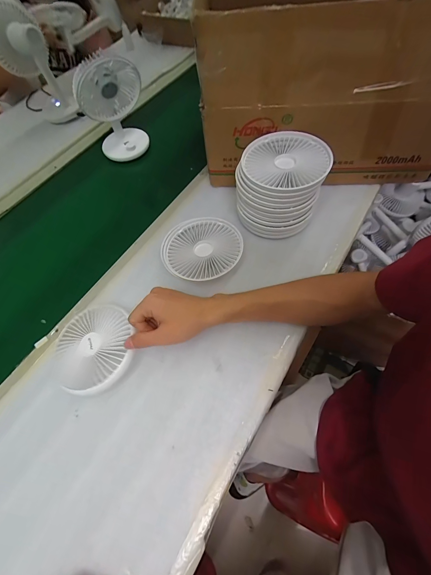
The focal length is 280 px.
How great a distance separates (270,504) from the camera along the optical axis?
0.930 m

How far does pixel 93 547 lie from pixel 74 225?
0.685 metres

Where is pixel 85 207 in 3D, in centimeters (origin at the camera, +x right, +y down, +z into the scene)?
(-35.3, -21.5, 73.6)

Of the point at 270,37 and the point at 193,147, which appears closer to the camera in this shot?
the point at 270,37

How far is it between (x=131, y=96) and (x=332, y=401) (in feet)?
2.379

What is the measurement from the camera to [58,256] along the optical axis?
76.3cm

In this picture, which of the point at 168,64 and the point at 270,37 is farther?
the point at 168,64

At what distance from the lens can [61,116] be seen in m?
0.717

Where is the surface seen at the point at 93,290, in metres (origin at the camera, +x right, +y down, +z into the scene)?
(-0.204, 0.005, 0.459)

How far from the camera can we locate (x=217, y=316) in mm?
362

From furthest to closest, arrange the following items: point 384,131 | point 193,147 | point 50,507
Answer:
point 193,147 → point 384,131 → point 50,507

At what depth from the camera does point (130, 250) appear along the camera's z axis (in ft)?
1.659

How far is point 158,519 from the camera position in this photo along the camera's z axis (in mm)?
315

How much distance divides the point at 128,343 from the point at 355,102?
47.6 cm

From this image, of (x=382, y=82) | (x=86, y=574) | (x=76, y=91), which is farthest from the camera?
(x=76, y=91)

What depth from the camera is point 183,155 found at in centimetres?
71.8

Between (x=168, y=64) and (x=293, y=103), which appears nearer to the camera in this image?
(x=293, y=103)

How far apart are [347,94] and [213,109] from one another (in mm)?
198

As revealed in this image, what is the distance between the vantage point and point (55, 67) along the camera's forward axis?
36.08 inches

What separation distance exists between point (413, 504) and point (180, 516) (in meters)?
0.282

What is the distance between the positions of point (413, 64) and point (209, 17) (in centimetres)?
27.5

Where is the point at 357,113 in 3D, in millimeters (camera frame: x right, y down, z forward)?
(216, -267, 418)

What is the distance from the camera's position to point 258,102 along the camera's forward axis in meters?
0.415
